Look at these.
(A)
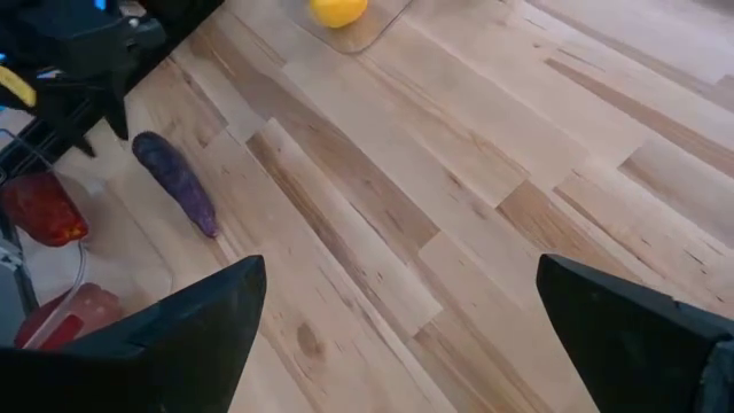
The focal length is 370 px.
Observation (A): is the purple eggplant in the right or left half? Left.
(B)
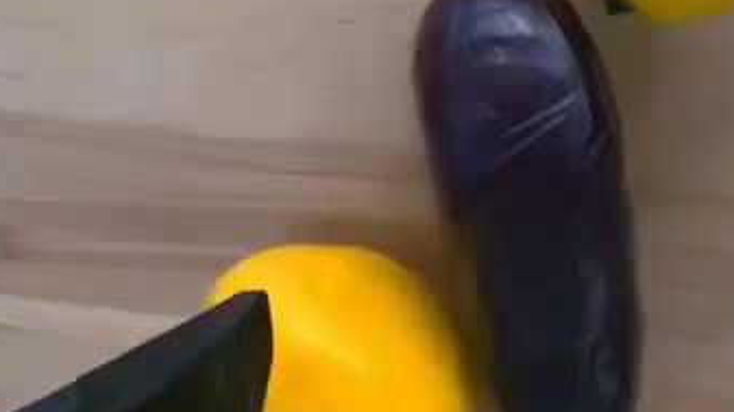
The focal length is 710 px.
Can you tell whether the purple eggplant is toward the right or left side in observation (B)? Right.
